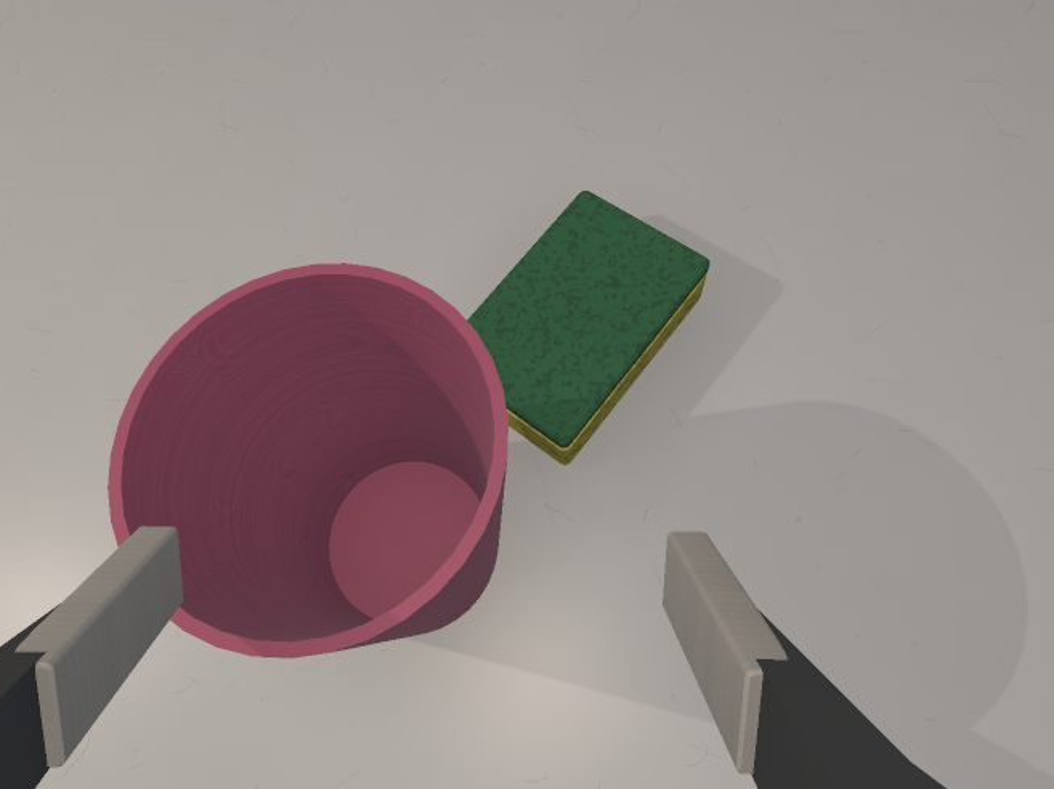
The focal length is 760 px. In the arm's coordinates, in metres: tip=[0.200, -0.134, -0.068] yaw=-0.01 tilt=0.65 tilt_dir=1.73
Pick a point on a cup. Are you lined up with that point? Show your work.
Cup: at (318, 462)
Where the gripper would land, going straight down: (437, 579)
Offset right in the picture ≈ -0.052 m
Offset up in the picture ≈ 0.048 m
Picture right, in the arm's axes = (cos(yaw), sin(yaw)) = (cos(-0.01), sin(-0.01)) = (1.000, -0.010)
Picture up, in the arm's axes = (-sin(yaw), cos(yaw)) = (0.010, 1.000)
Move = offset right × picture right + offset up × picture up = -0.052 × (1.000, -0.010) + 0.048 × (0.010, 1.000) = (-0.052, 0.049) m
Goal = tip + move = (0.200, -0.134) + (-0.052, 0.049) = (0.148, -0.085) m
Distance to move = √((-0.052)² + 0.049²) = 0.071 m
Lined up (within 0.02 m)? 0.071 ≥ 0.02, so no
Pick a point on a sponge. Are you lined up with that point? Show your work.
Sponge: at (584, 319)
Where the gripper would land, going straight down: (437, 579)
Offset right in the picture ≈ 0.036 m
Offset up in the picture ≈ 0.099 m
Picture right, in the arm's axes = (cos(yaw), sin(yaw)) = (cos(-0.01), sin(-0.01)) = (1.000, -0.010)
Picture up, in the arm's axes = (-sin(yaw), cos(yaw)) = (0.010, 1.000)
Move = offset right × picture right + offset up × picture up = 0.036 × (1.000, -0.010) + 0.099 × (0.010, 1.000) = (0.037, 0.099) m
Goal = tip + move = (0.200, -0.134) + (0.037, 0.099) = (0.237, -0.035) m
Distance to move = √(0.037² + 0.099²) = 0.106 m
Lined up (within 0.02 m)? 0.106 ≥ 0.02, so no
